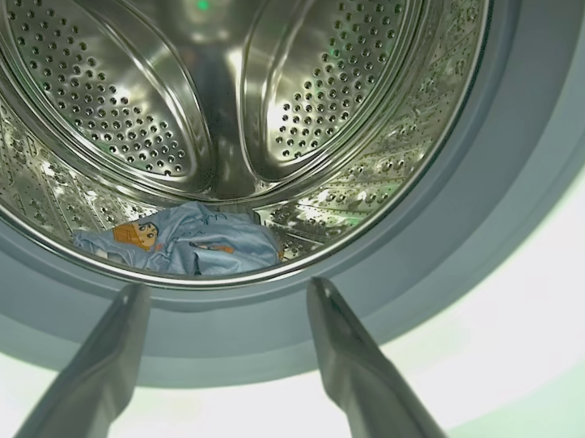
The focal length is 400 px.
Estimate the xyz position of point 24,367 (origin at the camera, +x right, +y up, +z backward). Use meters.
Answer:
(-0.142, -0.080, -0.192)

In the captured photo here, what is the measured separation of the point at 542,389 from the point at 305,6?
367mm

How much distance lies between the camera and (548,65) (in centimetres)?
15.4

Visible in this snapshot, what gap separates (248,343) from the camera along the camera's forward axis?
8.80 inches

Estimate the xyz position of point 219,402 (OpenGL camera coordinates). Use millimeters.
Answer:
(-45, -114, -241)

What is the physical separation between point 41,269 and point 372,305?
18.8cm

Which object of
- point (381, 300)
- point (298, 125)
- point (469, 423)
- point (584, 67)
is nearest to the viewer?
point (584, 67)

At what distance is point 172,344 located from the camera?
0.718 ft

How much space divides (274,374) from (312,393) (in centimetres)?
3.4

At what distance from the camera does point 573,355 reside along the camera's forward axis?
0.754 ft

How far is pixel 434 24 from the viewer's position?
1.356ft

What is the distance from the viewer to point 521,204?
17.9 cm

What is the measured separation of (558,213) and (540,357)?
0.092 metres

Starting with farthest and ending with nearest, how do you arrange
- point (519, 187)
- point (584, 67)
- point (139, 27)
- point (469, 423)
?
point (139, 27) > point (469, 423) > point (519, 187) > point (584, 67)

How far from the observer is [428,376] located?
249mm

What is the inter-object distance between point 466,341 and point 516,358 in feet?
0.100

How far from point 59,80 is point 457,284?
16.55 inches

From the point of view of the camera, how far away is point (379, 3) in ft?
1.355

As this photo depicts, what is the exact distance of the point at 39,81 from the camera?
38.9 cm

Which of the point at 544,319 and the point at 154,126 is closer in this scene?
the point at 544,319

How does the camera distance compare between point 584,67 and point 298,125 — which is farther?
point 298,125

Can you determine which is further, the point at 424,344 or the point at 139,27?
the point at 139,27

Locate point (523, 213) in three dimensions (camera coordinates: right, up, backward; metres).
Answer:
(0.097, 0.002, -0.182)
